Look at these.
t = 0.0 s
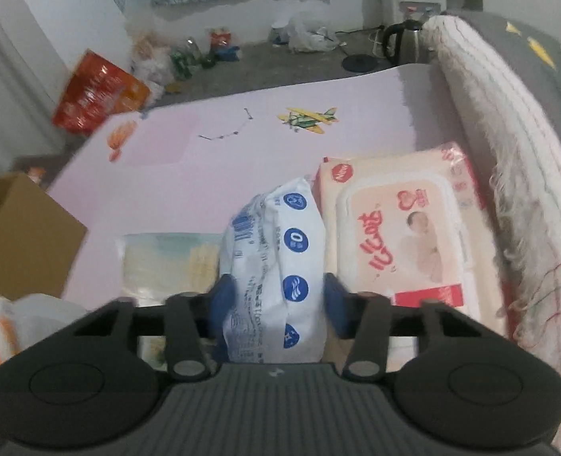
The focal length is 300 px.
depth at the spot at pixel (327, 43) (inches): 49.1
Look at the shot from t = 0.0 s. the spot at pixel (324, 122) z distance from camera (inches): 11.9
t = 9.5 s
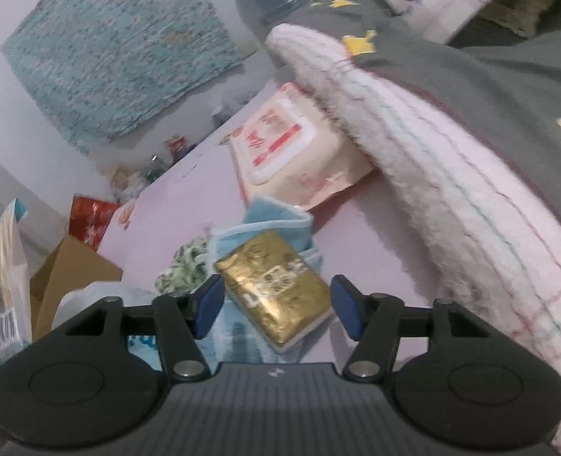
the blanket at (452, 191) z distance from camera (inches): 5.3
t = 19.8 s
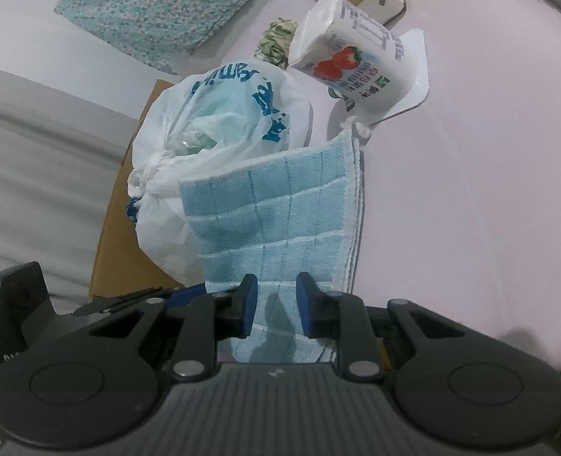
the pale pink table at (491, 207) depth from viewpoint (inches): 4.0
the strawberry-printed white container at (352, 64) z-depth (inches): 5.5
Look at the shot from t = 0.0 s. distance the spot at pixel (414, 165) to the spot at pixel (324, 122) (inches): 6.0
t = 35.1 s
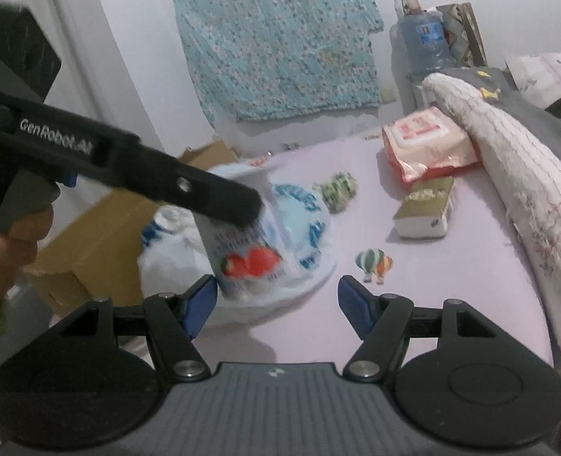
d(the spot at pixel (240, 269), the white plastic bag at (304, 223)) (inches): 6.7
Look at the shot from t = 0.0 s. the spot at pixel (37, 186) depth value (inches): 9.4
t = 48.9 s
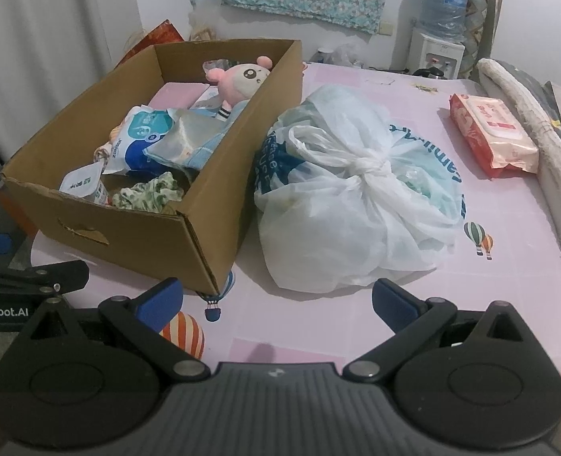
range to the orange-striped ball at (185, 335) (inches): 10.0
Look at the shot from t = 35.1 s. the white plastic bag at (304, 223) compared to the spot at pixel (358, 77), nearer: white plastic bag at (304, 223)
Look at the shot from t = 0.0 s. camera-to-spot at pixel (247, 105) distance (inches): 13.6
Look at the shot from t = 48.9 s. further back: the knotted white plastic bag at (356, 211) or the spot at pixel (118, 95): spot at pixel (118, 95)
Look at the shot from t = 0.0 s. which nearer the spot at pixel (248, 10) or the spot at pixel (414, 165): spot at pixel (414, 165)
